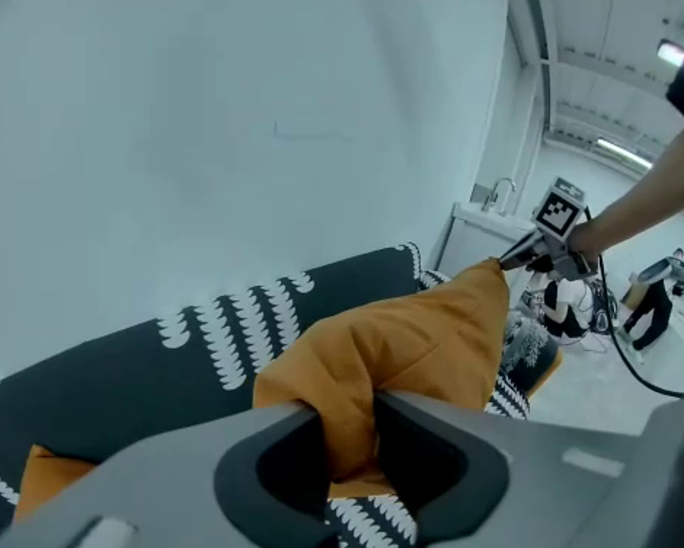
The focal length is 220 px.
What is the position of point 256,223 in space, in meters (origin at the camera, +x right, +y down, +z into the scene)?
(-0.156, -0.093, 0.389)

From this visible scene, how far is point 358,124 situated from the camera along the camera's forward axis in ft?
1.442

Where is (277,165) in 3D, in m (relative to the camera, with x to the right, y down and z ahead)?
(-0.117, -0.194, 0.369)

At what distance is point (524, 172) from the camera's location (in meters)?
2.555

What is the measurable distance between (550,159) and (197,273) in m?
5.105

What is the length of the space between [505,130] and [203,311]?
8.841 ft

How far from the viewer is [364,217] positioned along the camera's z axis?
0.580 meters

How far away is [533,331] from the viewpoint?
50.4 cm

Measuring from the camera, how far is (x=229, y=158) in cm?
31.0

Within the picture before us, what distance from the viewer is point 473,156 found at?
925 millimetres

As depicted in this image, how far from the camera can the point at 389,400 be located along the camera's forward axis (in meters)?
0.090

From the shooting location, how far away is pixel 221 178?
31.7cm

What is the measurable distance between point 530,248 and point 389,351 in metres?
0.370

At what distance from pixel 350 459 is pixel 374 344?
0.060 m

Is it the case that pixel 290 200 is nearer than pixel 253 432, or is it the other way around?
pixel 253 432

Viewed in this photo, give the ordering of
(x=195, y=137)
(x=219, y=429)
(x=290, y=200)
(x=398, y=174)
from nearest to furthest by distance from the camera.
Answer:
1. (x=219, y=429)
2. (x=195, y=137)
3. (x=290, y=200)
4. (x=398, y=174)

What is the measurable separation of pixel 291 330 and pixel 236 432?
14.88 inches

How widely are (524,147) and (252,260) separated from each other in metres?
3.704

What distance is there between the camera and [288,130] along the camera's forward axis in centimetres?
35.2

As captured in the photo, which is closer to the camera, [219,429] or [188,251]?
[219,429]

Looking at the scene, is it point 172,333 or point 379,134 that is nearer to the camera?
point 172,333

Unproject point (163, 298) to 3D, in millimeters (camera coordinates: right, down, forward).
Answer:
(-297, 35, 313)

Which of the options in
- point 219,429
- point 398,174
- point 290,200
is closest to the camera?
point 219,429
